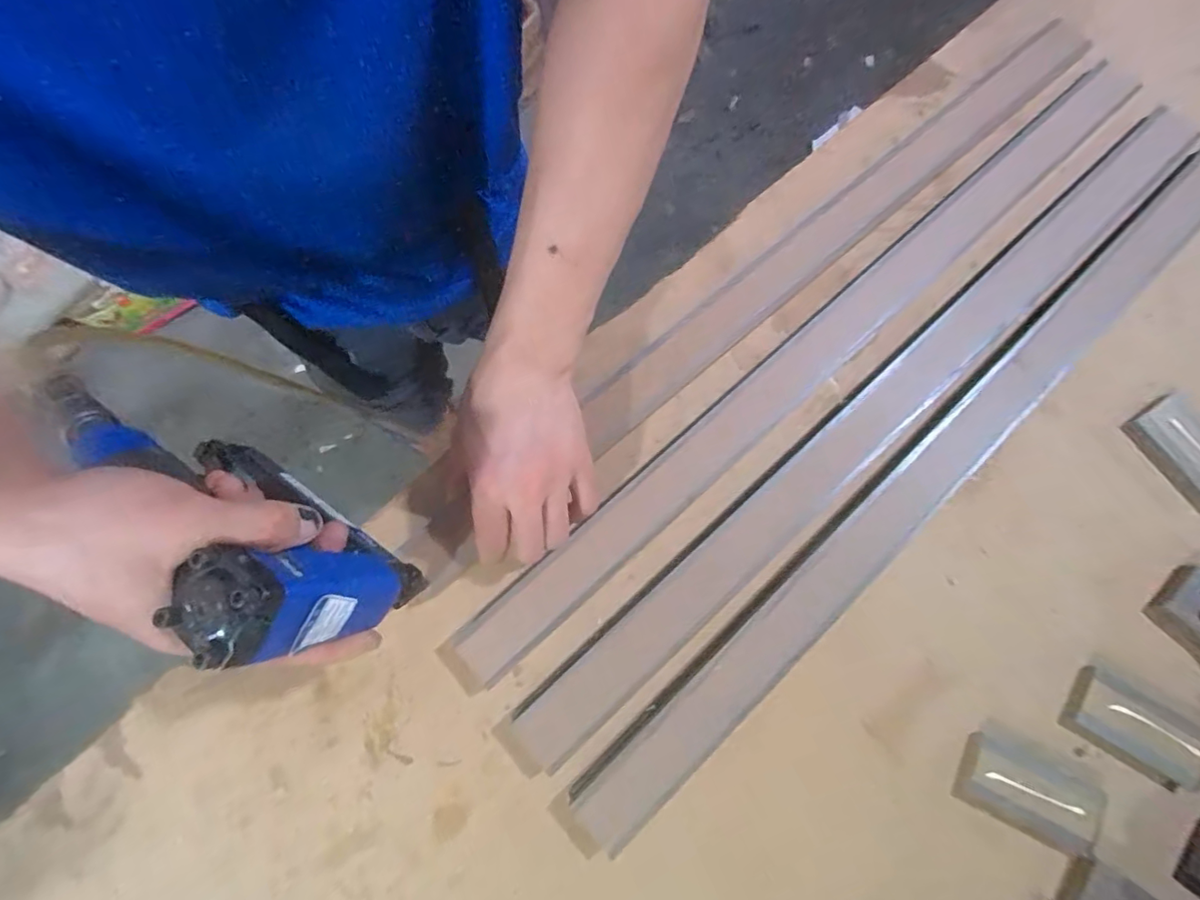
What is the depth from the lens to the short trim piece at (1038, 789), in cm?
33.6
